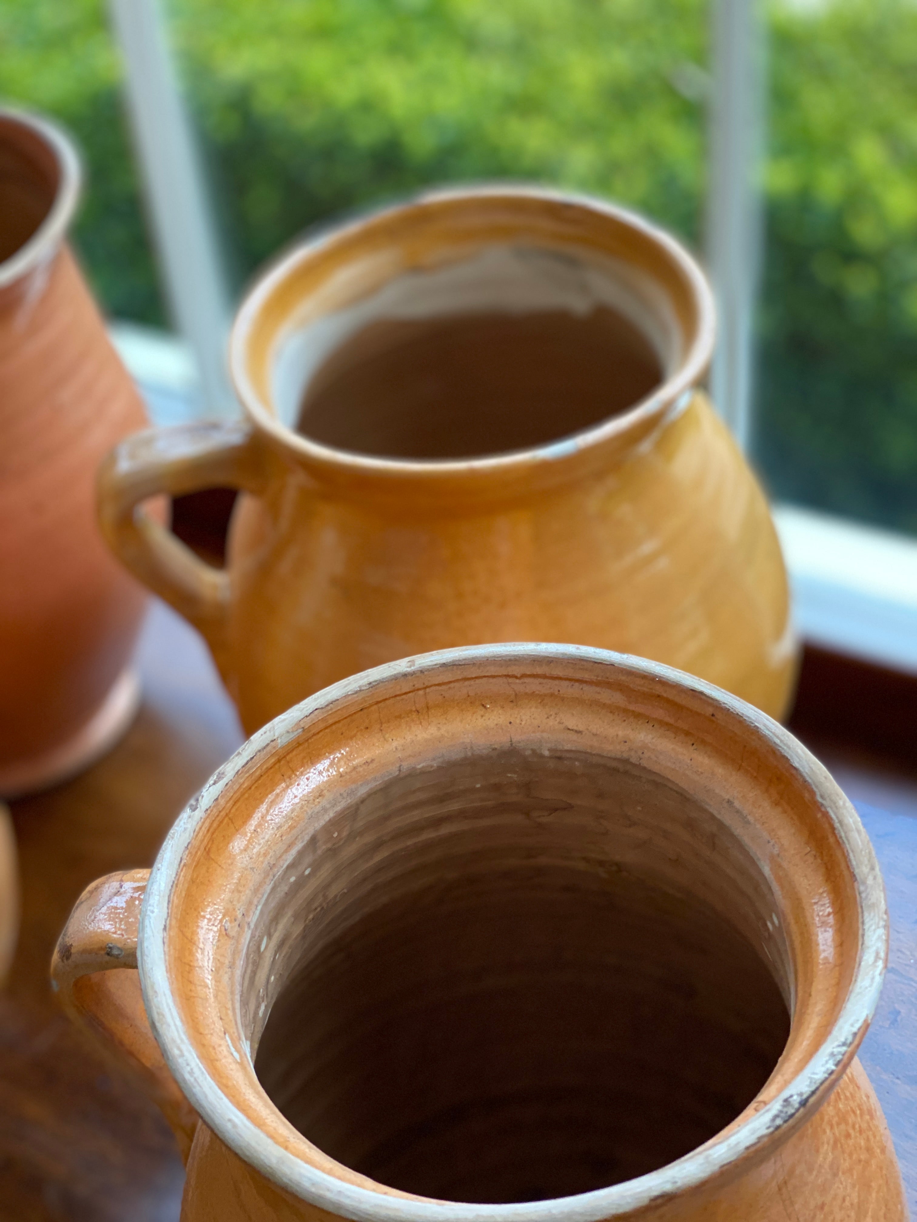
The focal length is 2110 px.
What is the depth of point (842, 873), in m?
0.44
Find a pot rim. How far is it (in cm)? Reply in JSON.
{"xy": [500, 461], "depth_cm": 54.5}
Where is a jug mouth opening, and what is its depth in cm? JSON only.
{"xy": [472, 335], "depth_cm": 69.1}
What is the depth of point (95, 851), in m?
0.79
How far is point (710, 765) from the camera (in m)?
0.46
